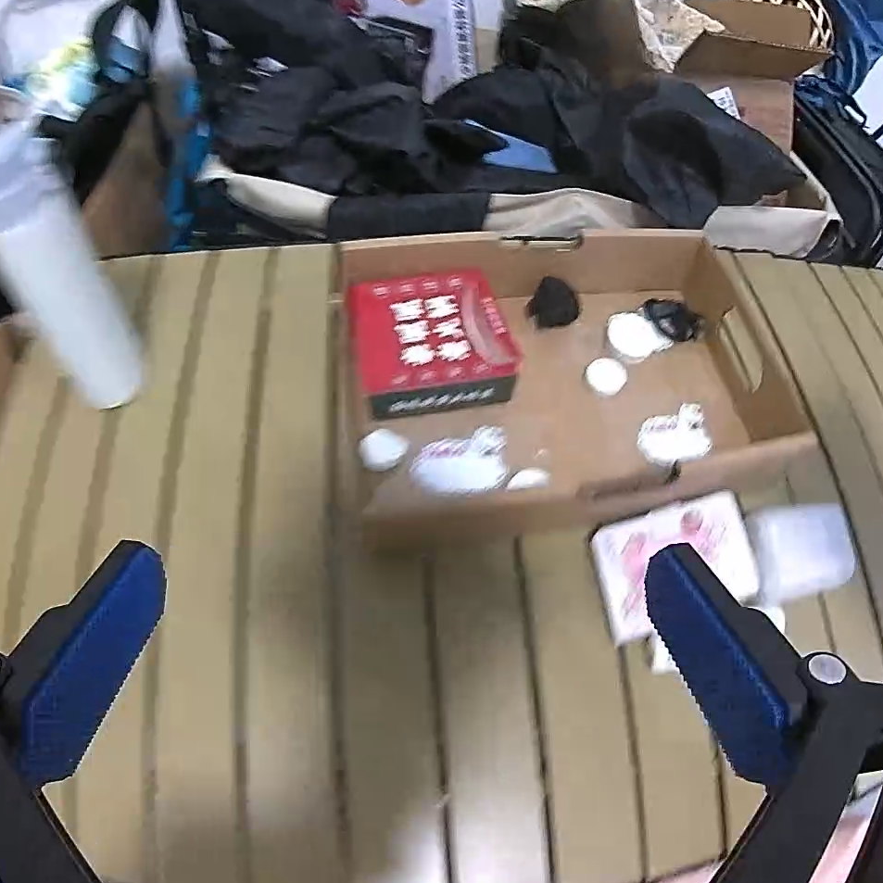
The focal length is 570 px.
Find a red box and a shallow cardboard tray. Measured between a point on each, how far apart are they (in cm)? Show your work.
Red box: at (431, 339), depth: about 39.6 cm
Shallow cardboard tray: at (593, 501), depth: about 31.2 cm
Gap in the image plane: about 13.3 cm
Depth gap = 39.6 - 31.2 = 8.4 cm
Total distance = sqrt(gap in the image plane^2 + depth gap^2) = sqrt(13.3^2 + 8.4^2) = 15.7 cm
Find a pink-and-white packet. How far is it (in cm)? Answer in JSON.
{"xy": [712, 527], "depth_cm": 31.6}
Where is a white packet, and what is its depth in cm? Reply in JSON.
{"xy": [806, 548], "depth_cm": 29.9}
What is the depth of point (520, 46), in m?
0.71
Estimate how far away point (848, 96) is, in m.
0.67
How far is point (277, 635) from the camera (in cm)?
31.3
